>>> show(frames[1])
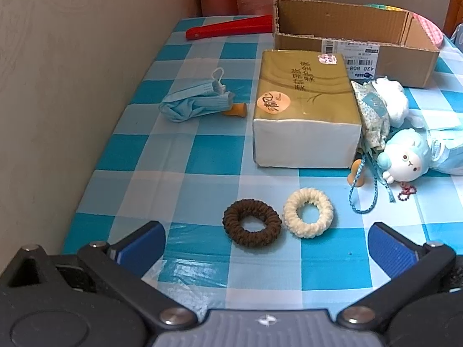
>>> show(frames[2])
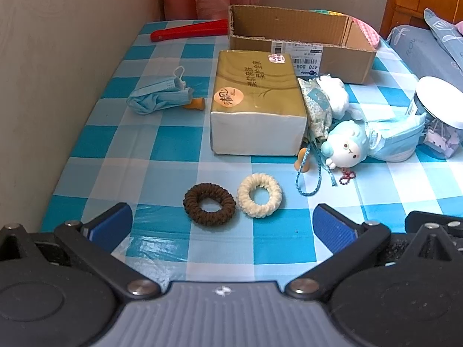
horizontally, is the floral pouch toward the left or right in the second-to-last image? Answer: right
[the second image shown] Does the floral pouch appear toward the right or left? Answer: right
